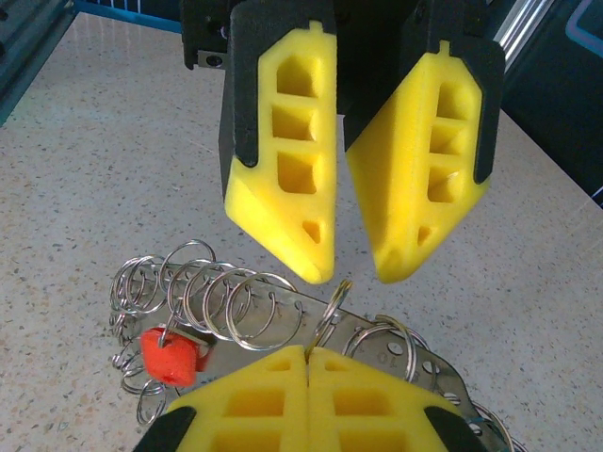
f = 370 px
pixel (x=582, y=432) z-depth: 25.4 centimetres.
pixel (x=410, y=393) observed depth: 6.8 centimetres.
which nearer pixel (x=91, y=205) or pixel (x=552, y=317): Pixel (x=91, y=205).
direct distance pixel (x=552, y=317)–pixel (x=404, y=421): 34.1 centimetres.
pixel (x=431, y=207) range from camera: 10.1 centimetres.
